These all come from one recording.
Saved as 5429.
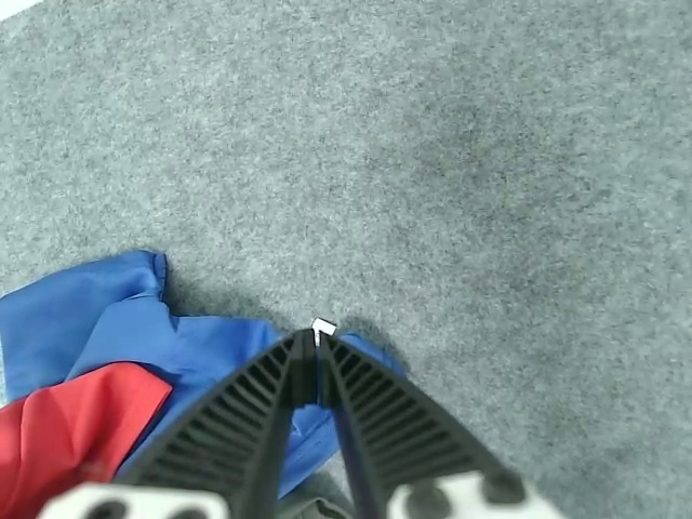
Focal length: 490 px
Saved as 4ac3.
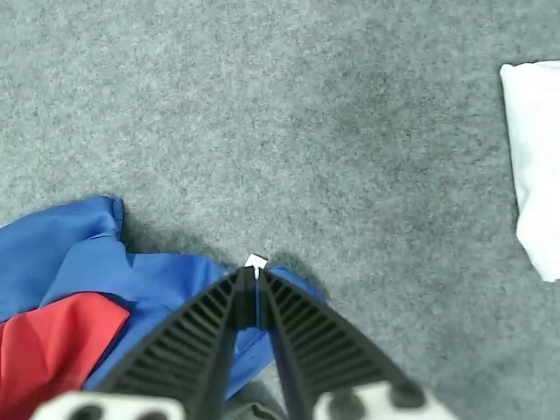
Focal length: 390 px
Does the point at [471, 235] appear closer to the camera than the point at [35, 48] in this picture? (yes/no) Yes.
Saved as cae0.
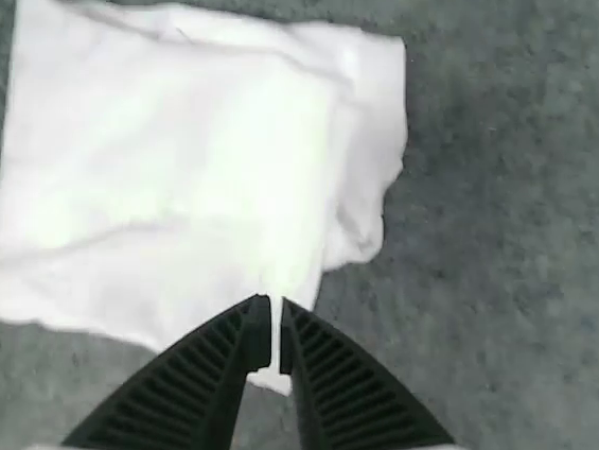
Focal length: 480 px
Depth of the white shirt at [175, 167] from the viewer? 221 mm.
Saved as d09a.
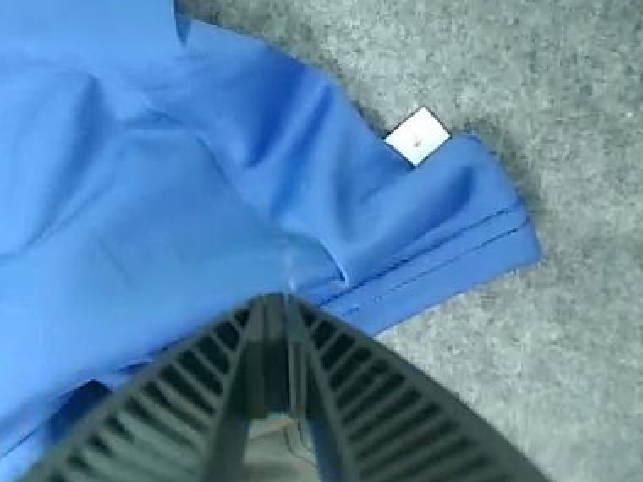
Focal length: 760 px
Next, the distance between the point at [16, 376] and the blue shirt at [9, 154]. 62 mm.
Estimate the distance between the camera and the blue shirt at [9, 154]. 214 mm.
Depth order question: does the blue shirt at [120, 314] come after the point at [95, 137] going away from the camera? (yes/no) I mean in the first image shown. No.
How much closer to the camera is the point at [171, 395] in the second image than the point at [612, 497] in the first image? 180 mm.
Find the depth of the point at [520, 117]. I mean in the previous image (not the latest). 236 mm.
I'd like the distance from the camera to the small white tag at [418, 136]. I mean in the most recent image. 235 mm.
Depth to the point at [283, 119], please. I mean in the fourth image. 225 mm.
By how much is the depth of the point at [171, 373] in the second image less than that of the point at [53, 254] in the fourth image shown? 121 mm.
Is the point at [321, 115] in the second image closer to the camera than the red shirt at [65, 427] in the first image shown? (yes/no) No.
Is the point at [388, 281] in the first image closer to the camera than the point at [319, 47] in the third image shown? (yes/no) No.
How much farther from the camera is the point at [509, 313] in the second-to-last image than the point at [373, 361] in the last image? 128 mm.
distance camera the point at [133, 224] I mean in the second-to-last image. 223 mm.
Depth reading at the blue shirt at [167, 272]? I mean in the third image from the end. 272 mm.
